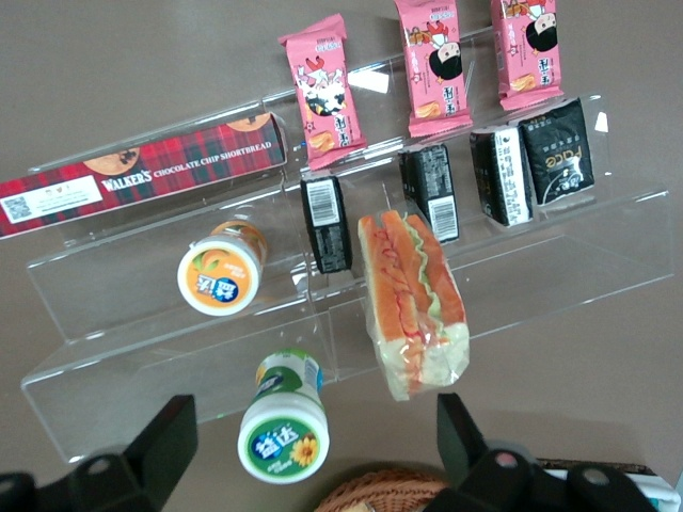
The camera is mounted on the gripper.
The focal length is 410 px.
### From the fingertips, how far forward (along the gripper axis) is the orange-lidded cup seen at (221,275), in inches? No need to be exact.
About 5 in.

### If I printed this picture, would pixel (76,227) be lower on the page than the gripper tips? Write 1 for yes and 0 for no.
0.

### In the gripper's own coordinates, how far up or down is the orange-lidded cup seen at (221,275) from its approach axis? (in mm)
Up: 24 mm.

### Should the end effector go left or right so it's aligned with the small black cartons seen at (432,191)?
Right.

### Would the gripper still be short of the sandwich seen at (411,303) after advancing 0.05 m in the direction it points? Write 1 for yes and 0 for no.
1

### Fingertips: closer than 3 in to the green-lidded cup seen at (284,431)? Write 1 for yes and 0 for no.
0

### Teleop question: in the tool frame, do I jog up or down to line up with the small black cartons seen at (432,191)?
Up.

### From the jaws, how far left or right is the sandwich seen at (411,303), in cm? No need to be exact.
Right: 5 cm.

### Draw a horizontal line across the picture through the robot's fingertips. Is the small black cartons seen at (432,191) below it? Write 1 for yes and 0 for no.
0.

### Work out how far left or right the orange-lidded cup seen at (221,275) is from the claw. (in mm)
Left: 76 mm.

